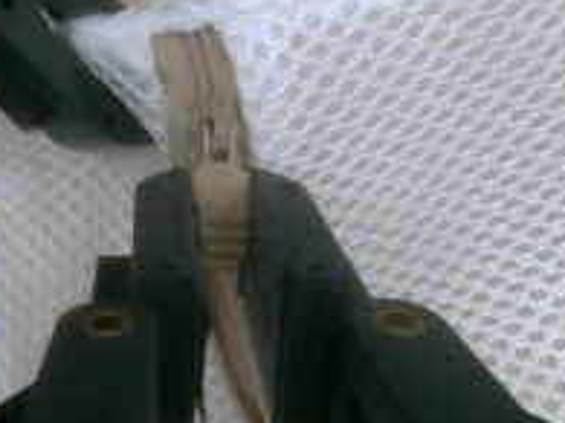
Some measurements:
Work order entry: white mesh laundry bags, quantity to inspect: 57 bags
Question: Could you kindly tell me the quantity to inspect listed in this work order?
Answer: 57 bags

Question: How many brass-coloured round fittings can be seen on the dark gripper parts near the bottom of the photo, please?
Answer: There are two brass-coloured round fittings.

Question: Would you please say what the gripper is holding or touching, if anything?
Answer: The gripper is holding a beige zipper pull between its dark fingers.

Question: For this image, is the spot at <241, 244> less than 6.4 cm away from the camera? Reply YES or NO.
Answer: NO.

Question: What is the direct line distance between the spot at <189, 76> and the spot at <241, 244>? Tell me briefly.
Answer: About 3 cm, straight-line.

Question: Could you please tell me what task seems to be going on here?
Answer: Pulling a zipper

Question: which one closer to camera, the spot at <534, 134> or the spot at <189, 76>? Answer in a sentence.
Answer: That's the spot at <189, 76>.

